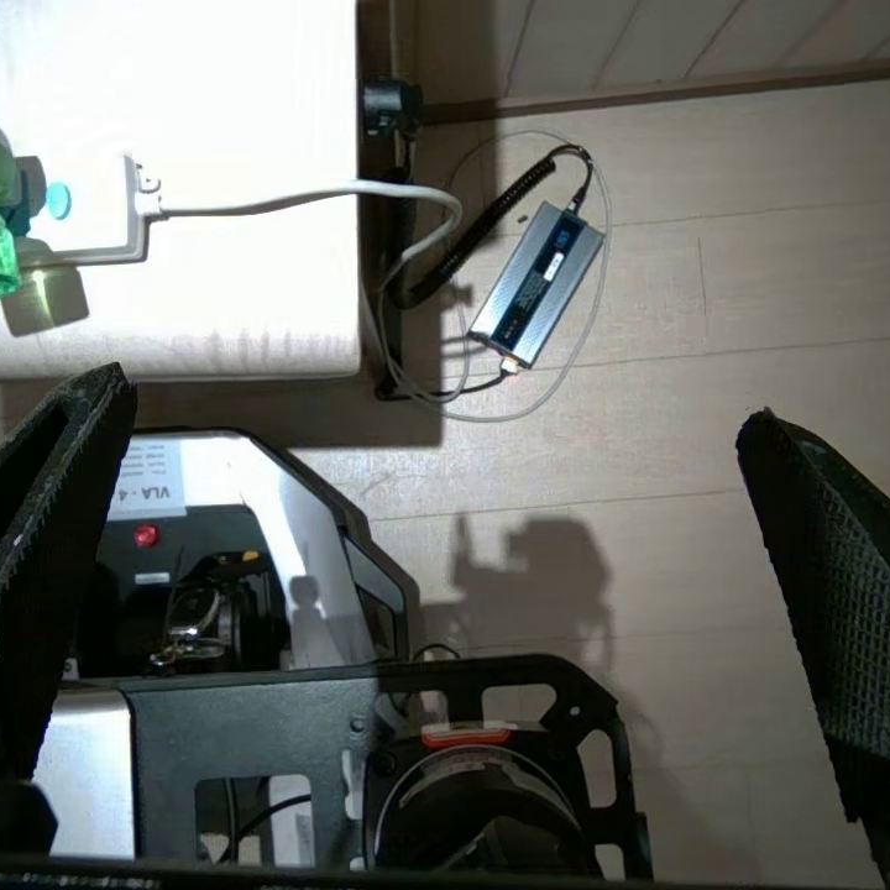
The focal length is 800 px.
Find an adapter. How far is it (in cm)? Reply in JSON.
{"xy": [548, 263], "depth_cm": 109.6}
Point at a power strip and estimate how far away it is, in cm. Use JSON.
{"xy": [76, 218], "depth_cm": 39.9}
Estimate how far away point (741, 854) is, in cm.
109.5
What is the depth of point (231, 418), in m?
1.212
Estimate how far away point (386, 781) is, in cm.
35.3
